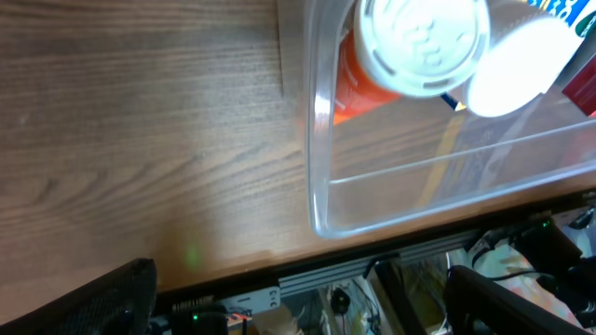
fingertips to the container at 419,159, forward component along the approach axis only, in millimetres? About 205 mm
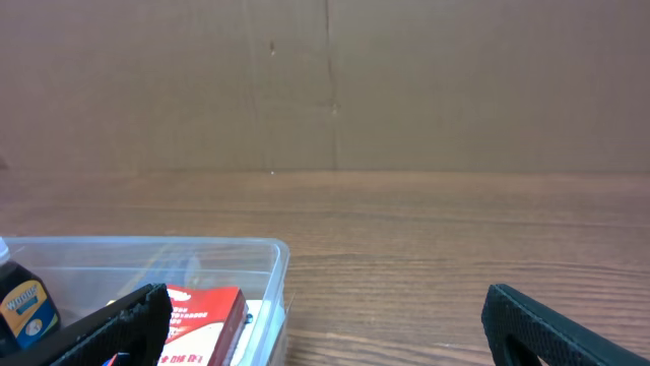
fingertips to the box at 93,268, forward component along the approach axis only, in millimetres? About 181 mm
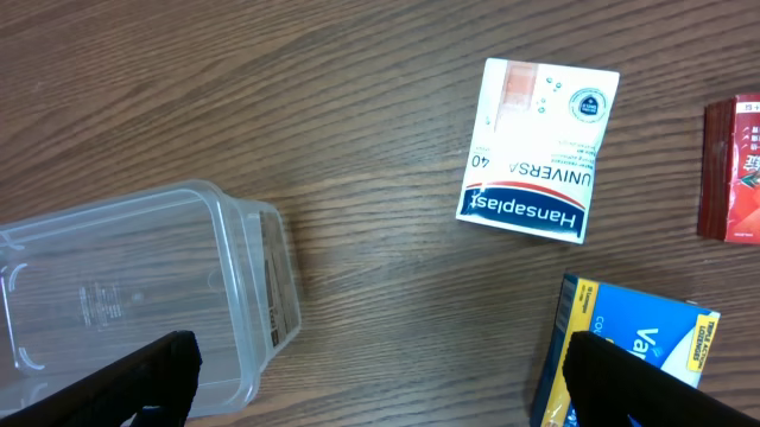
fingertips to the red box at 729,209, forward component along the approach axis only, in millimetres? About 136 mm
